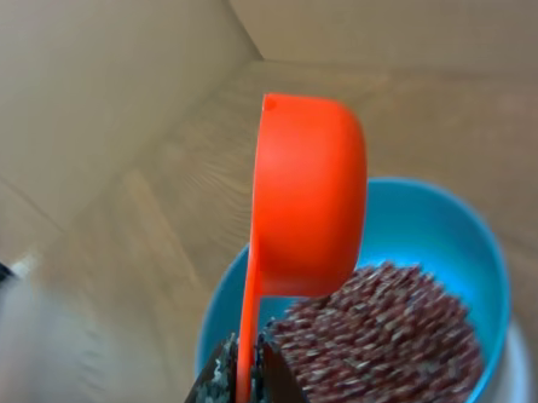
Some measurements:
Reaching the scoop at pixel x=310, y=194 means the fingers travel 1.3 cm to the right, 3.6 cm up and 1.7 cm forward.
From the fingertips, the distance to the bowl at pixel x=424, y=230 comes to 16.8 cm.
